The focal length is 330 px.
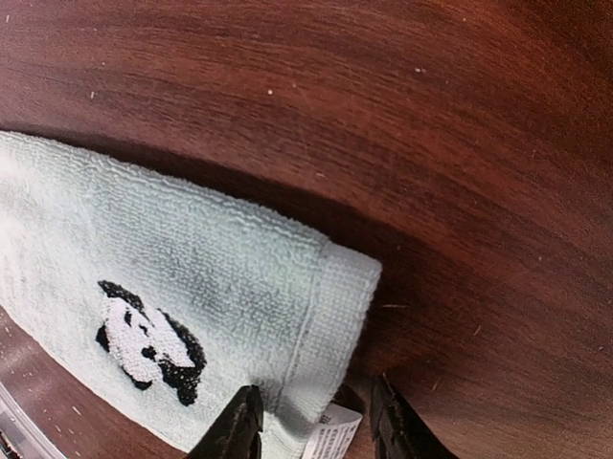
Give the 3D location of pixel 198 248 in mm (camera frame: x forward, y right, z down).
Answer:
(90, -32, 6)

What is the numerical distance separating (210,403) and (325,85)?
112 millimetres

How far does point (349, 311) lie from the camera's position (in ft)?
0.254

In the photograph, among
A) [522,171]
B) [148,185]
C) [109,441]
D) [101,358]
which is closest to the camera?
[522,171]

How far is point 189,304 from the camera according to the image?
9.6 cm

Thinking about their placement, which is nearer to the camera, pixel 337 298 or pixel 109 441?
pixel 337 298

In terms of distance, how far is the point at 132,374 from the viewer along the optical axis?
0.116 meters

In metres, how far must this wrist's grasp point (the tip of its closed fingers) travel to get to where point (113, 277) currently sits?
0.085

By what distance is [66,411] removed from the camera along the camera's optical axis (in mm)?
183

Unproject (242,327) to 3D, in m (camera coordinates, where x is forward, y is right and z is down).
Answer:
(0.090, -0.020, 0.029)

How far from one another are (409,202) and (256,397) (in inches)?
2.73

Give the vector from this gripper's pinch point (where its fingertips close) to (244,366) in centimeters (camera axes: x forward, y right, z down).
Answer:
(0.1, -2.2, -1.1)

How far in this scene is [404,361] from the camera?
88 mm

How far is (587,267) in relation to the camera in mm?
66

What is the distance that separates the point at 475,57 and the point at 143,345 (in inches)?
5.64

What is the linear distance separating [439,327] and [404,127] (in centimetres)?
5.4

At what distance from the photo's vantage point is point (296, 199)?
86 mm

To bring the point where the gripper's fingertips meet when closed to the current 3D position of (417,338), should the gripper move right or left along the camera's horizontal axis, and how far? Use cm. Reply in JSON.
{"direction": "right", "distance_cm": 2.8}

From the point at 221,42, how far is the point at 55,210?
101 millimetres

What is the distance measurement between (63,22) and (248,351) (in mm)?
161

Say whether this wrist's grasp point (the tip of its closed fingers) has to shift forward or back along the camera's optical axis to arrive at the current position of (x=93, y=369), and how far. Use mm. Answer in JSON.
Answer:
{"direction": "forward", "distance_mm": 36}

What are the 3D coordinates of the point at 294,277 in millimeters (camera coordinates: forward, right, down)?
(81, -4, 13)

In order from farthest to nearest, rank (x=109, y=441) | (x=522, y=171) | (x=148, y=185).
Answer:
(x=109, y=441), (x=148, y=185), (x=522, y=171)

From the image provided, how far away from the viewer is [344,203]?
8.2cm

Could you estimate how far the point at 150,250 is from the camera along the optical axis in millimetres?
97

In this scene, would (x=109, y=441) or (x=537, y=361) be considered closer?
(x=537, y=361)
